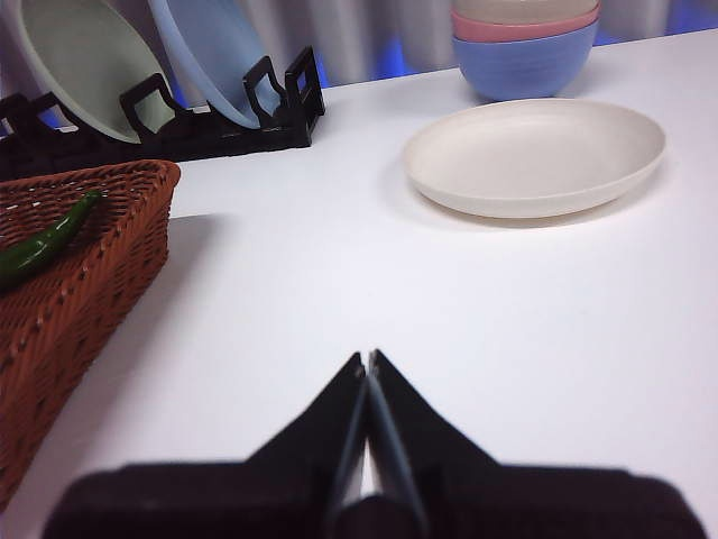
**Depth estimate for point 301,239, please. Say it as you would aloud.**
forty centimetres

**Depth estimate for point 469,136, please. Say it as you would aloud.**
forty-eight centimetres

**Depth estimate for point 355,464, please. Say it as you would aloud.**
ten centimetres

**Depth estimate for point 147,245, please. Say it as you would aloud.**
thirty-five centimetres

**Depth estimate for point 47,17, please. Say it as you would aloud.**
fifty-four centimetres

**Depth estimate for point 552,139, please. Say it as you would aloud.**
forty-five centimetres

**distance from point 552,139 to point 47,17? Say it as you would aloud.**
fifty-four centimetres

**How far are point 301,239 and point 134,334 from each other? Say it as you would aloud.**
fourteen centimetres

